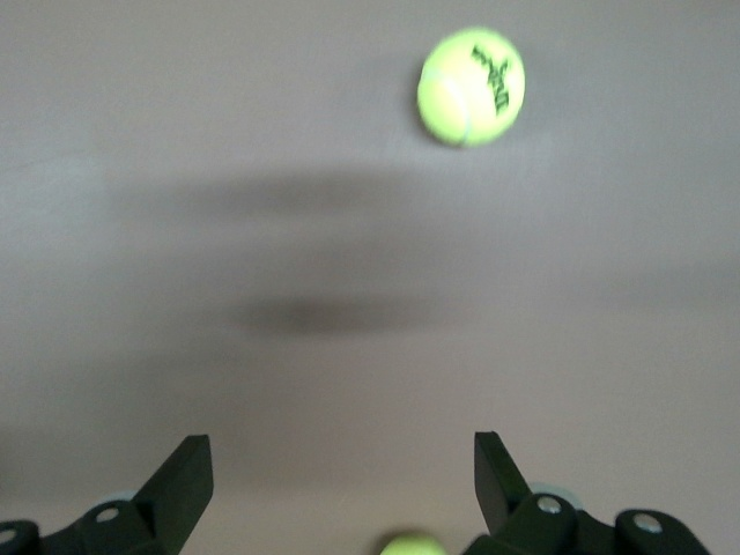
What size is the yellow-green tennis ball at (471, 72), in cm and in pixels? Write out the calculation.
True span ≈ 7.3 cm
Edge pixels: (471, 28), (471, 145)
Span in the image = 145 - 28 = 117 px
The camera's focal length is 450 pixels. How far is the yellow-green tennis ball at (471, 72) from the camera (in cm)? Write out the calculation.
Depth = focal length × true span / span in the image = 450 × 7.3 / 117 = 28.1 cm
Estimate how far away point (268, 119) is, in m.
0.331
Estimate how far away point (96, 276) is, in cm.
36.4
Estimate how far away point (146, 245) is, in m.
0.356
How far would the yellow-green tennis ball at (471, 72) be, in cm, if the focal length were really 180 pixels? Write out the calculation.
Depth = focal length × true span / span in the image = 180 × 7.3 / 117 = 11.2 cm
